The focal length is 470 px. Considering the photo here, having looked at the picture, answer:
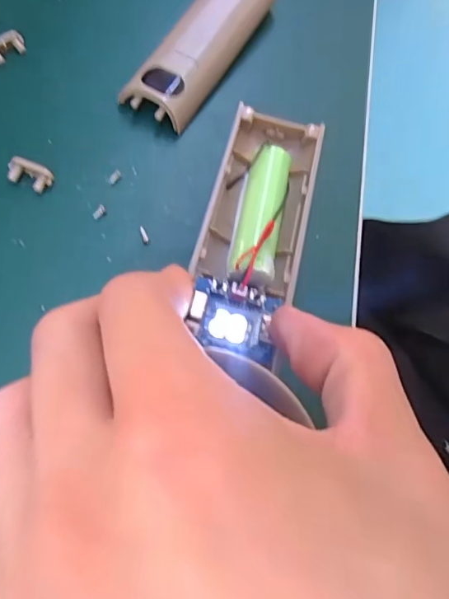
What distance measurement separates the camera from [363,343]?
0.423ft

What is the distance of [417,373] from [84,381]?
0.878 feet

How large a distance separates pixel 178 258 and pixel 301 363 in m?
0.075

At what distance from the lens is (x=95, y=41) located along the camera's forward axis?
0.223m

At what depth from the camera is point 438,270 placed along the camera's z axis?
0.330 meters

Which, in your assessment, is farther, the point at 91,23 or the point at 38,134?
the point at 91,23

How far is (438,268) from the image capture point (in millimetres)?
331

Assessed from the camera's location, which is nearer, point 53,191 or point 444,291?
point 53,191

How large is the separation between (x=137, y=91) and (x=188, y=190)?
5.2 centimetres

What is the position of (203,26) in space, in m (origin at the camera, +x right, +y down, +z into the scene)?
(-0.010, -0.132, 0.209)

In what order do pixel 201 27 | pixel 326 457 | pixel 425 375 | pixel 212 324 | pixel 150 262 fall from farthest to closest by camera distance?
pixel 425 375
pixel 201 27
pixel 150 262
pixel 212 324
pixel 326 457

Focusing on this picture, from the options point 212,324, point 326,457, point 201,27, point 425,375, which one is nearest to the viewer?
point 326,457

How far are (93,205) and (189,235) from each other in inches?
1.66

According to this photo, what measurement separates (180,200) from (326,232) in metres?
0.064

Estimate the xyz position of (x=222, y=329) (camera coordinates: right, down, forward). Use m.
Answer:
(-0.001, 0.008, 0.138)

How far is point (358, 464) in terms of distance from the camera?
9.2 centimetres

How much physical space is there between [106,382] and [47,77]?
181 millimetres

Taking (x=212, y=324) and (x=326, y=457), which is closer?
(x=326, y=457)

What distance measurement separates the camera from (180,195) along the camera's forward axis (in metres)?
0.197

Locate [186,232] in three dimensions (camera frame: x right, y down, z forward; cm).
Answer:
(-1.6, -2.8, 19.2)

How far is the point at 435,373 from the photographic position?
31.1 centimetres

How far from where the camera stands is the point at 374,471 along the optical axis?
0.303 feet

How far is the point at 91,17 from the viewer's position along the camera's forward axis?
22.5cm
